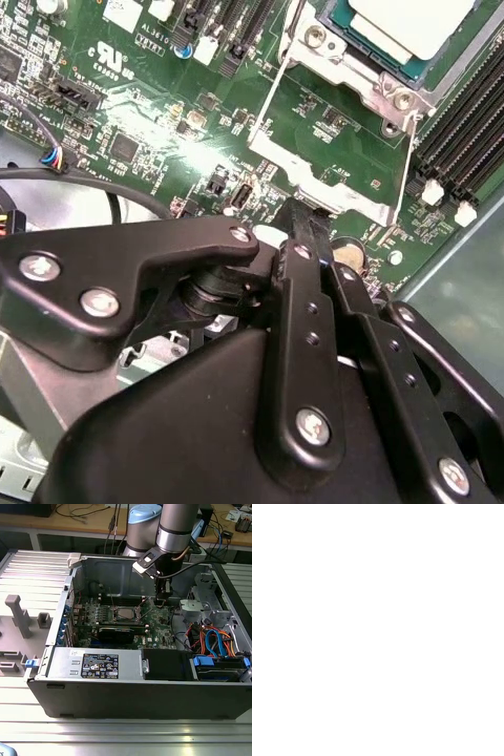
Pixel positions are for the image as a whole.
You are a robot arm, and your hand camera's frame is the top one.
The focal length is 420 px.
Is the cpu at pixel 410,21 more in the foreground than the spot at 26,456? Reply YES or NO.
YES

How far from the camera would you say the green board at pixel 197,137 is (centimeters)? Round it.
about 19 centimeters

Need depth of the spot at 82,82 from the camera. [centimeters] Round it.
about 18 centimeters

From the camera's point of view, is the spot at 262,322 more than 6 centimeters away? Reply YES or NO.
YES

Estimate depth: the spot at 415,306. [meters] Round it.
about 0.22 meters

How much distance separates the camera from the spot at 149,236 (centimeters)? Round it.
about 9 centimeters

